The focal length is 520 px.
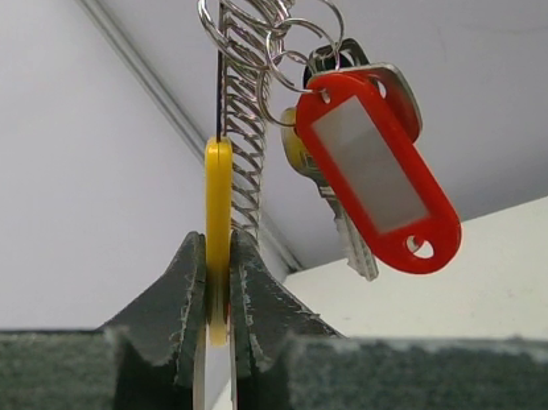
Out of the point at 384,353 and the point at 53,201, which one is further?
the point at 53,201

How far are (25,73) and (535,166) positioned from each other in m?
0.786

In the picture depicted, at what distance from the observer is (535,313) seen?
581 millimetres

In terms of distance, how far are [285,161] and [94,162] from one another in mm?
340

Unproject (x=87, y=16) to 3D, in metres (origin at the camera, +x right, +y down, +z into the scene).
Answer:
(-0.346, -0.351, 0.916)

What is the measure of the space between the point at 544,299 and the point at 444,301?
4.93 inches

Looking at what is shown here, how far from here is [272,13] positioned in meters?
0.155

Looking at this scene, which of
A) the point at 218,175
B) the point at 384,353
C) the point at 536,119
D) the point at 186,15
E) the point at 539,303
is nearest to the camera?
the point at 384,353

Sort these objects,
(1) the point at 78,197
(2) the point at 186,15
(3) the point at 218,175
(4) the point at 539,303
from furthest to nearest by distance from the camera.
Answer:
(2) the point at 186,15 → (1) the point at 78,197 → (4) the point at 539,303 → (3) the point at 218,175

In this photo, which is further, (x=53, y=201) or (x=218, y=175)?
(x=53, y=201)

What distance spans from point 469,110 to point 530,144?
95mm

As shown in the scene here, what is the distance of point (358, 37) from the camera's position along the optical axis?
0.764m

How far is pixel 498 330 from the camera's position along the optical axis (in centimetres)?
59.2

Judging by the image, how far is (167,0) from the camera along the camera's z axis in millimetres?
855

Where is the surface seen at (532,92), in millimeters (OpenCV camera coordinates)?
(344, -151, 718)

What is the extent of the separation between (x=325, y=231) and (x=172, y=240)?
0.978ft

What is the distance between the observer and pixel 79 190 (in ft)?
2.589

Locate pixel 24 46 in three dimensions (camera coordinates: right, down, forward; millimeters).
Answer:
(-408, -259, 798)

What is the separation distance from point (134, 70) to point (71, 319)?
19.04 inches

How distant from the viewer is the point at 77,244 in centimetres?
75.6

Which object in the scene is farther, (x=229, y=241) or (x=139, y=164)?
(x=139, y=164)

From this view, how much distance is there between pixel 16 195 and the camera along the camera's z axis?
2.329ft

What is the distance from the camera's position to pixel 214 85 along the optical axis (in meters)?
0.916
